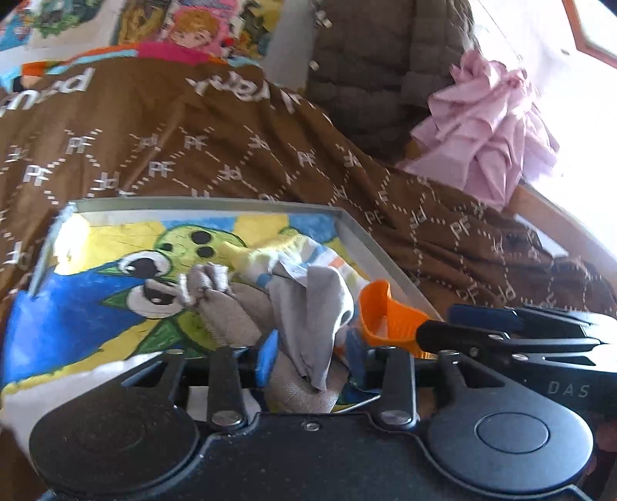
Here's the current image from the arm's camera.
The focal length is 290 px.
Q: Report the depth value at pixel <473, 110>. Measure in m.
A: ~0.437 meters
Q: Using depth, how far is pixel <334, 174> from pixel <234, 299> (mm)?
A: ~326 millimeters
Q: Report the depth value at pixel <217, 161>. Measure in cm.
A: ~37.0 centimeters
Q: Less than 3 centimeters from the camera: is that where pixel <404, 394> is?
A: no
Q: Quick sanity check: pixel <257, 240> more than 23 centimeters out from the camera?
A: yes
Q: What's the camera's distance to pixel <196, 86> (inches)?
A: ~15.1 inches
